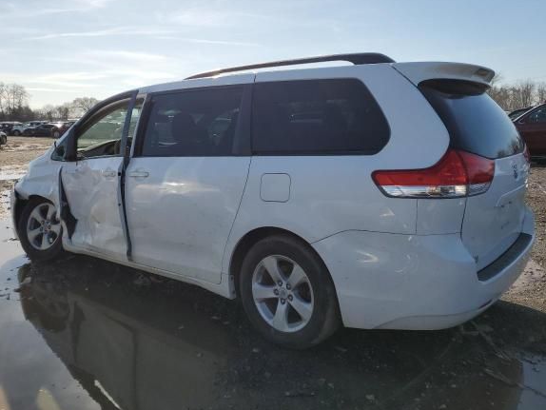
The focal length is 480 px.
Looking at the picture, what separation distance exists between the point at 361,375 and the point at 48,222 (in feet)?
12.4

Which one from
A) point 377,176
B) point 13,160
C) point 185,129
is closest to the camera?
point 377,176

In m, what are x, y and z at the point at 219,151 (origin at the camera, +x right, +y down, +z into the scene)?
(-0.39, -0.39, 3.51)

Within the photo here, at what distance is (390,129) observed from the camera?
9.16ft

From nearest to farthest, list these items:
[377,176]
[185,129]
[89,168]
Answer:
[377,176] < [185,129] < [89,168]

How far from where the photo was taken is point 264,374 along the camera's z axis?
3026 millimetres

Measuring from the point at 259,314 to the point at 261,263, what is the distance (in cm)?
38

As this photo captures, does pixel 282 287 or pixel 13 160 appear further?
pixel 13 160

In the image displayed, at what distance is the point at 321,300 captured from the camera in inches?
119

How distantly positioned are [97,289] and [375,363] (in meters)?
2.74

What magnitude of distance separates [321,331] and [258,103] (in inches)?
63.1

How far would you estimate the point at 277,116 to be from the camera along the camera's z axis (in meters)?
3.28

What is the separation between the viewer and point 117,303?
13.8ft

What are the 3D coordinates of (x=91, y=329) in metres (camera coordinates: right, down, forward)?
(-1.42, 0.97, 3.76)

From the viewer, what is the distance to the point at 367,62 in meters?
3.03

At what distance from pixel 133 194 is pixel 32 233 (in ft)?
6.60

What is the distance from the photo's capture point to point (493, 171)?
288 centimetres

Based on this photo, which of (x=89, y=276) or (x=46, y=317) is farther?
(x=89, y=276)

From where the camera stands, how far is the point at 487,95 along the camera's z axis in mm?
3442

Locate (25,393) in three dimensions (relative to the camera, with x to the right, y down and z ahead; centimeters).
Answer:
(-149, 113, 289)

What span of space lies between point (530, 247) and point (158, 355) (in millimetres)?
2711

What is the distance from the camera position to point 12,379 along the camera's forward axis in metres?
3.04

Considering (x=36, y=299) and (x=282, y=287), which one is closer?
(x=282, y=287)
